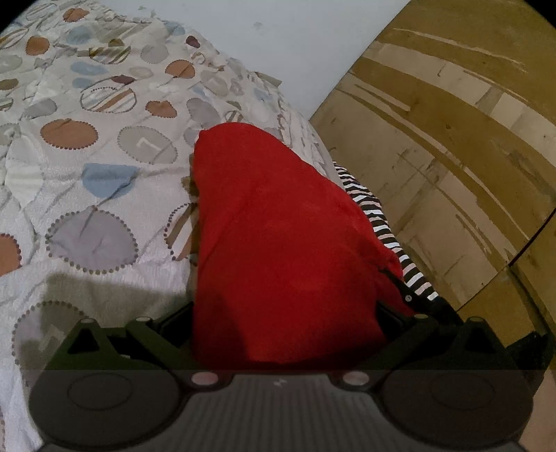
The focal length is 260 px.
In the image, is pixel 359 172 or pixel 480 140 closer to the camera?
pixel 480 140

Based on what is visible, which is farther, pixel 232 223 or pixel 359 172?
pixel 359 172

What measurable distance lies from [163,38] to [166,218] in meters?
0.473

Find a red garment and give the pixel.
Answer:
(278, 236)

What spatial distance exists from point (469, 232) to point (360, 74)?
42.70 inches

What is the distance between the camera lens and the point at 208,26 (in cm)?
93.9

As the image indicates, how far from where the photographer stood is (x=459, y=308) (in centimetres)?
62.5

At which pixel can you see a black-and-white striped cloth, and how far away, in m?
(382,229), 0.621 m

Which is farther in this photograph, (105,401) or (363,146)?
(363,146)

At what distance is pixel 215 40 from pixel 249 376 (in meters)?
1.477

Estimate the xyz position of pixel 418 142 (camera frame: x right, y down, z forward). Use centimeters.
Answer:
(53.8, -39.0, 85.9)

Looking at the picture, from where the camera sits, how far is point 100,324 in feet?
0.365

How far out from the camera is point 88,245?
0.130 metres

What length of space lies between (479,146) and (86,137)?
1009 millimetres

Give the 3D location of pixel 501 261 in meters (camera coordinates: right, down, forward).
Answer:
(0.642, 0.058, 0.546)

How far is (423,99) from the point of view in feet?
2.818

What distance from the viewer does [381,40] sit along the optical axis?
1109mm

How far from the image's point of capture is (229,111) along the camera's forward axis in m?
0.429

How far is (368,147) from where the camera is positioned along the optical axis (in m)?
1.070

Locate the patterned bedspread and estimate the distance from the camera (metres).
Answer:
(87, 156), 0.167 metres

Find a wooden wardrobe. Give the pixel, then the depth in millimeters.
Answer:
[451,139], 741 millimeters
